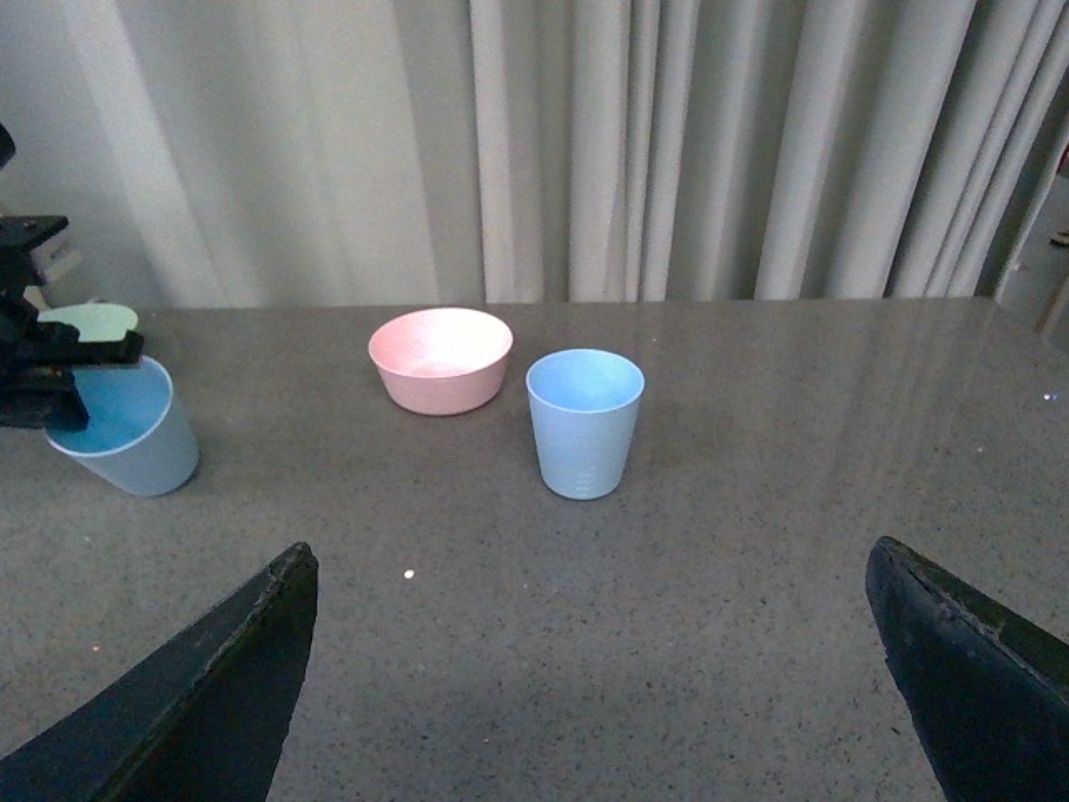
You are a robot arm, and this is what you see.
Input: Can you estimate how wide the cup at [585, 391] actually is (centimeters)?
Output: 6.4 centimeters wide.
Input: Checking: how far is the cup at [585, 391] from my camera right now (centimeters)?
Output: It's about 47.3 centimeters away.
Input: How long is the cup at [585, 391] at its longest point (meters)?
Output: It comes to about 0.103 meters.
